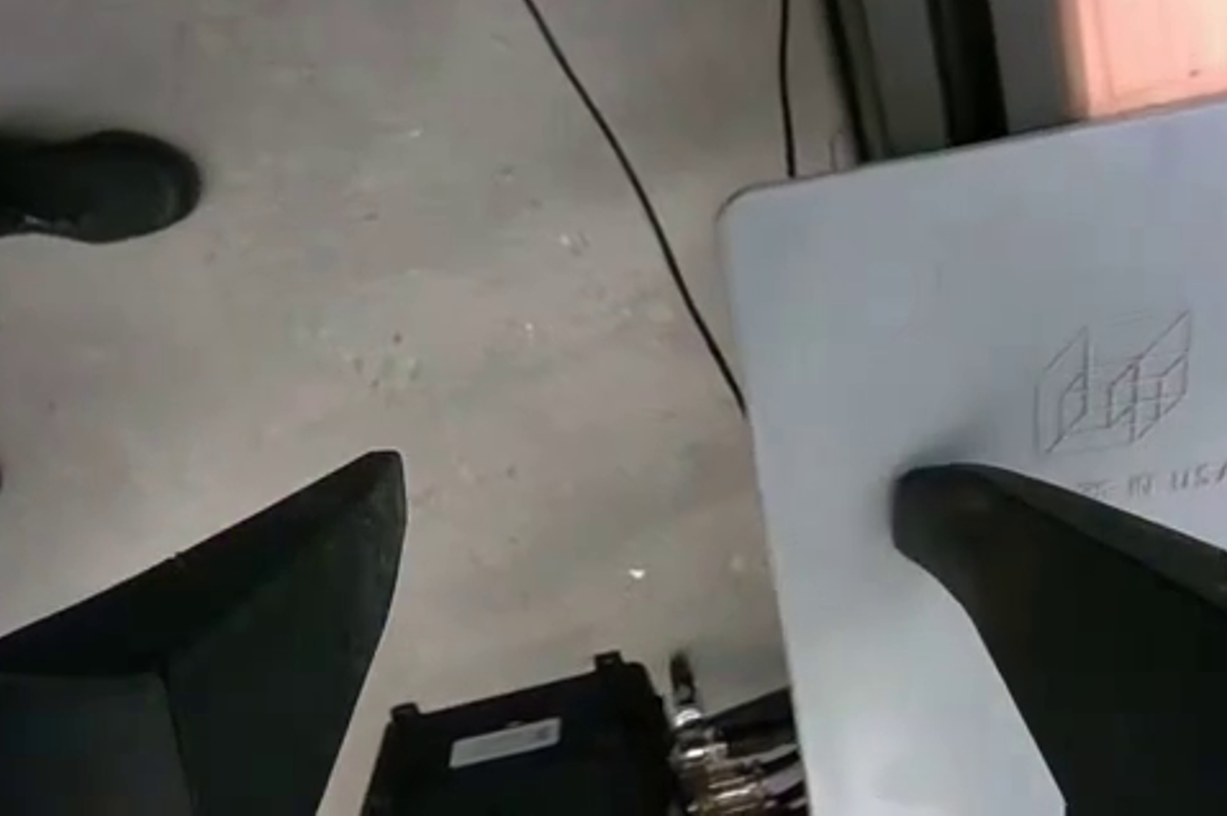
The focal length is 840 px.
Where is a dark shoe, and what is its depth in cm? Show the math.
Position in the image: (98, 188)
Opposite edges: (47, 233), (50, 141)
Size in pixels = sqrt((50 - 47)**2 + (233 - 141)**2) = 92 px
Physical size ~ 9.5 cm
Distance = focal length * physical size / size in pixels = 840 * 9.5 / 92 = 86.7 cm
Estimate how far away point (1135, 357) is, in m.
0.106
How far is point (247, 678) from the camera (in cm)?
6.8
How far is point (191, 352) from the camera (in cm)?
98.4
